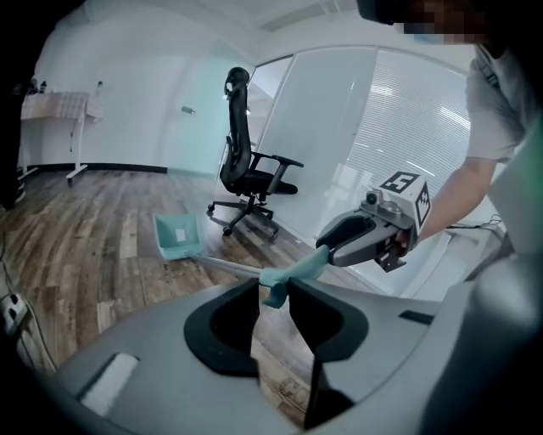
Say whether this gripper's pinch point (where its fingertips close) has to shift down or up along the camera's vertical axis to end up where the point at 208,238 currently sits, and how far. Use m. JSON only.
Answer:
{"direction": "down", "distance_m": 0.096}

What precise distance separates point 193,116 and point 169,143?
54.2 centimetres

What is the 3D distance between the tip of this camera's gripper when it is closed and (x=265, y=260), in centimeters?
73.9

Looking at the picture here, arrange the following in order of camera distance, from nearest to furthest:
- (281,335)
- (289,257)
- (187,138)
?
1. (281,335)
2. (289,257)
3. (187,138)

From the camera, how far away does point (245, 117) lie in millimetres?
648

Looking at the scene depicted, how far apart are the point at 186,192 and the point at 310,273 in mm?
1608

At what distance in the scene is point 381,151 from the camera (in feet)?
2.577

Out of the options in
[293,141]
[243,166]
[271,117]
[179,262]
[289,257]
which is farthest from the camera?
[271,117]

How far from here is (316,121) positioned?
1.087 meters

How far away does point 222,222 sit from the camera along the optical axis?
1.047 meters

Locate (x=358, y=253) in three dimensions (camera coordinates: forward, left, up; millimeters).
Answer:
(136, -104, -46)

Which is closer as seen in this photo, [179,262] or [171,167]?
[179,262]

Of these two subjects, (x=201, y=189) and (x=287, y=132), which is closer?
(x=287, y=132)

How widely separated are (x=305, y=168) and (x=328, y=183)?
0.938ft

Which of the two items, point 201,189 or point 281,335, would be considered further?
point 201,189

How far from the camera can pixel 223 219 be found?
1.091 metres

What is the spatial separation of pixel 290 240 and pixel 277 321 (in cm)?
76.4

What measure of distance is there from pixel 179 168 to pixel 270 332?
237.1cm

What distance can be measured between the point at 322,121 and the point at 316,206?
33.37 inches

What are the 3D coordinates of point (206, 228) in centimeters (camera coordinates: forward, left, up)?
(88.7, 49.6, -9.0)

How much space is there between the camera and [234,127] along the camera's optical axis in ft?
2.625

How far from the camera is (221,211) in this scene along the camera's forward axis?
1201 mm

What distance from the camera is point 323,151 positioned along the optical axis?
108.6 centimetres

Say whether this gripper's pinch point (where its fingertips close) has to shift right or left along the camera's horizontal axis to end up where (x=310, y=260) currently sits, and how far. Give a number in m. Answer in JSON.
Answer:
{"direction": "right", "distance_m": 0.038}

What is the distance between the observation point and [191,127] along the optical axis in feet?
4.993

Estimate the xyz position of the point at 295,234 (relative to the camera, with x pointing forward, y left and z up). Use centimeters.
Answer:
(130.8, -23.4, -18.7)

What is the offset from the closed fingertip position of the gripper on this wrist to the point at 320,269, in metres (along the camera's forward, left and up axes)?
(0.036, -0.050, -0.013)
